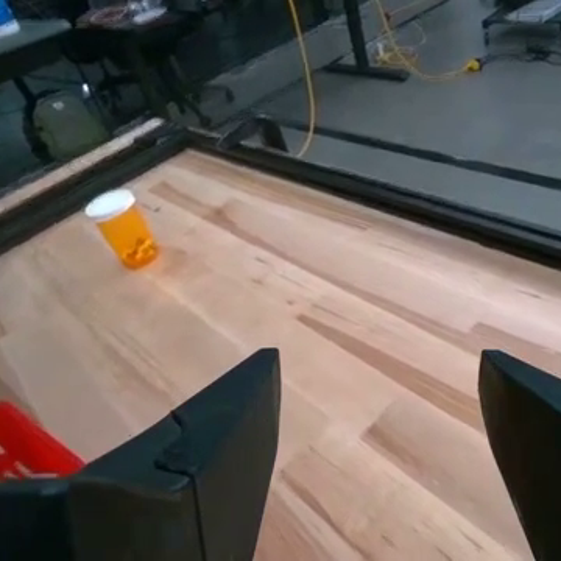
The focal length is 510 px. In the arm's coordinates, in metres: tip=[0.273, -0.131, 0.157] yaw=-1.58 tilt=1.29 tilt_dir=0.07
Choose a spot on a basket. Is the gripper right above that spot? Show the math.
Basket: pixel (27, 454)
Going straight down, the gripper lands: below the image
Offset right in the image: about -0.237 m
Offset up in the image: about 0.097 m
Image right, in the arm's axes = (cos(yaw), sin(yaw)) = (cos(-1.58), sin(-1.58)) = (-0.009, -1.000)
Image up, in the arm's axes = (-sin(yaw), cos(yaw)) = (1.000, -0.009)
Move = offset right * image right + offset up * image up = -0.237 * (-0.009, -1.000) + 0.097 * (1.000, -0.009) = (0.099, 0.236) m
Target = tip + move = (0.273, -0.131) + (0.099, 0.236) = (0.372, 0.105) m
Length of the move = sqrt(0.099^2 + 0.236^2) = 0.256 m
Lined up (within 0.02 m)? 0.256 >= 0.02, so no
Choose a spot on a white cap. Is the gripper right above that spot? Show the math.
White cap: pixel (117, 200)
Going straight down, the gripper lands: below the image
Offset right in the image: about -0.252 m
Offset up in the image: about 0.348 m
Image right, in the arm's axes = (cos(yaw), sin(yaw)) = (cos(-1.58), sin(-1.58)) = (-0.009, -1.000)
Image up, in the arm's axes = (-sin(yaw), cos(yaw)) = (1.000, -0.009)
Move = offset right * image right + offset up * image up = -0.252 * (-0.009, -1.000) + 0.348 * (1.000, -0.009) = (0.350, 0.249) m
Target = tip + move = (0.273, -0.131) + (0.350, 0.249) = (0.623, 0.118) m
Length of the move = sqrt(0.350^2 + 0.249^2) = 0.430 m
Lined up (within 0.02 m)? 0.430 >= 0.02, so no
